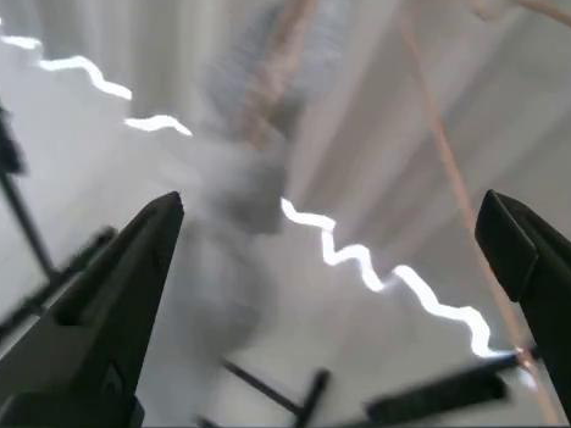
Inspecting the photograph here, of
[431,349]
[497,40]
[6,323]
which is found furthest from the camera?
[431,349]

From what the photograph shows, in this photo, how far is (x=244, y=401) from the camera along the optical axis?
977 millimetres

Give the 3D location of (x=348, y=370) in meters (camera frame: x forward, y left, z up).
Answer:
(1.088, -0.175, -0.435)

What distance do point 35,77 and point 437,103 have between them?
4.187 feet

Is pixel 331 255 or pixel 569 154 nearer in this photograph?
pixel 569 154

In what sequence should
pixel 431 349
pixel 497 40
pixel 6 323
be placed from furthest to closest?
pixel 431 349 > pixel 6 323 > pixel 497 40

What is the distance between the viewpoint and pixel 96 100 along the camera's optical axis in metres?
1.35

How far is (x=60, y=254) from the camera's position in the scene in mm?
1039

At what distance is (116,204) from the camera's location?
1.16 metres

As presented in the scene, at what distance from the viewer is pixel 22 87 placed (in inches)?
50.85

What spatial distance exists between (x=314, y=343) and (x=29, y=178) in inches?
36.46

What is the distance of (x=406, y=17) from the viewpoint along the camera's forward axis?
765 millimetres

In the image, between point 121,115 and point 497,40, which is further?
point 121,115

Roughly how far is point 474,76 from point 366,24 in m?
0.24

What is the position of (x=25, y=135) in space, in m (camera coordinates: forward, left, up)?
(1.200, 0.780, 0.234)

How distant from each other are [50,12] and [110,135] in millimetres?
421

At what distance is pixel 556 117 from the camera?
73.0cm

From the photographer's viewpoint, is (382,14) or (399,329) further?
(399,329)

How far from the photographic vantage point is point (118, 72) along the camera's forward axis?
4.295 feet

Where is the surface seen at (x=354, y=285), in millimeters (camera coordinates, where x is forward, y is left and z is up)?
(1232, -217, -226)

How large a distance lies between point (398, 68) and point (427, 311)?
2.582 feet

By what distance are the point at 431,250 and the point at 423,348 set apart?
309mm

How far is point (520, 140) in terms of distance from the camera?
793 millimetres
